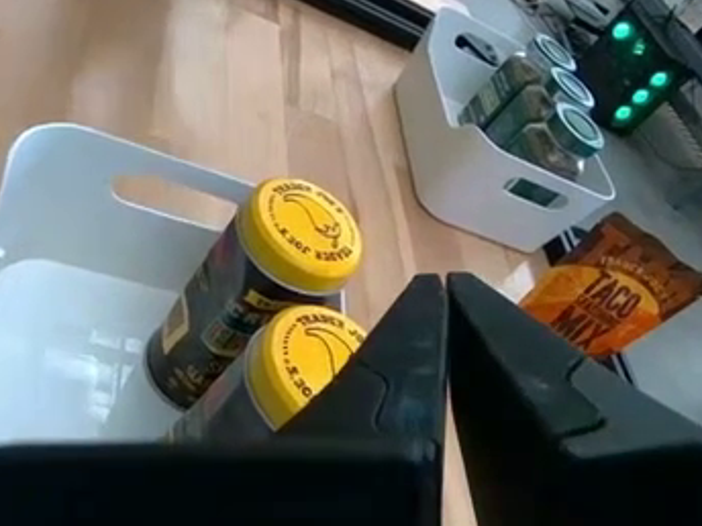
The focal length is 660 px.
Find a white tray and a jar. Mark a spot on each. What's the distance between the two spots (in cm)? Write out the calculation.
White tray: at (464, 170), depth ~ 47.4 cm
Jar: at (278, 264), depth ~ 23.6 cm
Offset in the image plane ~ 10.9 cm
Depth offset = 47.4 - 23.6 = 23.8 cm
Total distance = sqrt(offset in the image plane**2 + depth offset**2) = sqrt(10.9**2 + 23.8**2) = 26.2 cm
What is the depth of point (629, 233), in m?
0.393
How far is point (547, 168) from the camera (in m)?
0.486
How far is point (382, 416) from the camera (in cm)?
6.1
